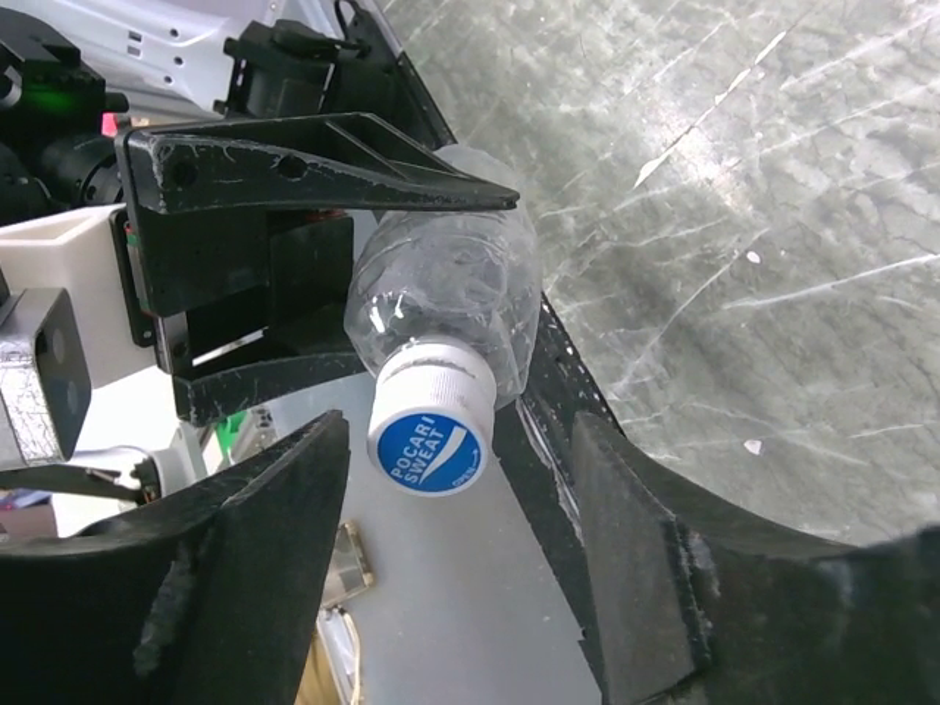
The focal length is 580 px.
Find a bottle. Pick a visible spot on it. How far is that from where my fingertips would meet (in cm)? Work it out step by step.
Where the fingertips would meet: at (460, 421), depth ≈ 14.9 cm
Bottle: at (442, 307), depth ≈ 16.7 cm
Ahead = object depth - fingertip depth = 16.7 - 14.9 = 1.8 cm
Right of the fingertips ≈ -0.6 cm
Down from the fingertips ≈ -3.1 cm
Total distance = sqrt(ahead^2 + right^2 + down^2) = sqrt(1.8^2 + (-0.6)^2 + (-3.1)^2) = 3.6 cm
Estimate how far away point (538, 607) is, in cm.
45.5
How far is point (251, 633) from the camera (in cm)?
8.4
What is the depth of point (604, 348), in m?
0.395
